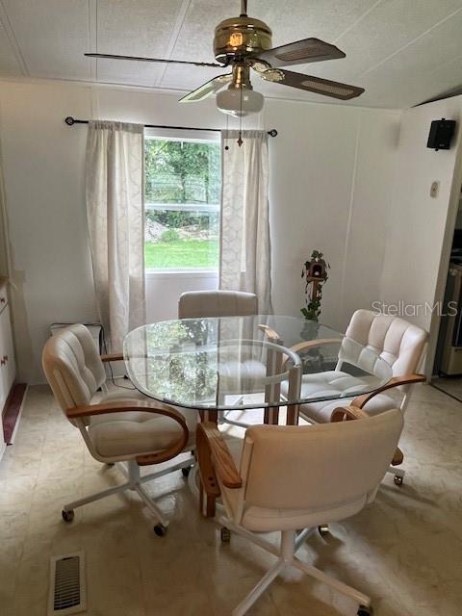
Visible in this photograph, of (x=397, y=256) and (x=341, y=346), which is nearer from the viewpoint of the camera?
(x=341, y=346)

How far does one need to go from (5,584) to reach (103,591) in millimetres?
395

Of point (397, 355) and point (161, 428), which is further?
point (397, 355)

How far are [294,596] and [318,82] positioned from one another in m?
2.00

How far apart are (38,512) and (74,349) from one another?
824mm

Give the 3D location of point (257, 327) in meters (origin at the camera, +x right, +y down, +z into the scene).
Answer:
(0.18, 0.13, 2.96)

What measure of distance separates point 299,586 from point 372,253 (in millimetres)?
3147

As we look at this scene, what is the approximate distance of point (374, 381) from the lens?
231cm

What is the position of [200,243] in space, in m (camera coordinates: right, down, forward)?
(-0.27, -0.56, 3.89)

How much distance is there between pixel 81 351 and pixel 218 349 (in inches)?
30.3

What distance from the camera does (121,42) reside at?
99.7 inches

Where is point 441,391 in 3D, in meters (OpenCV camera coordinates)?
(1.78, 0.70, 3.75)

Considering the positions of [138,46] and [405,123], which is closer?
[138,46]

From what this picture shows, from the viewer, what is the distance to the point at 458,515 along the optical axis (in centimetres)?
225

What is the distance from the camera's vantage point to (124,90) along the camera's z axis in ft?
11.0

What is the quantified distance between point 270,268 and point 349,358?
4.86ft

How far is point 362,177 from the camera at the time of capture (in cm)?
403

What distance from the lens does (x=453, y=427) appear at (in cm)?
314

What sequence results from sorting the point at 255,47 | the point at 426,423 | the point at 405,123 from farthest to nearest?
the point at 405,123
the point at 426,423
the point at 255,47

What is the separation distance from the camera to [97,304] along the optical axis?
3564 millimetres

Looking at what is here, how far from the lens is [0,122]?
3164 millimetres

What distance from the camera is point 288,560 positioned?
1.75 m

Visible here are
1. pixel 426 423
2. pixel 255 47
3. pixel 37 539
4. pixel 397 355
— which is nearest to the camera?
pixel 255 47
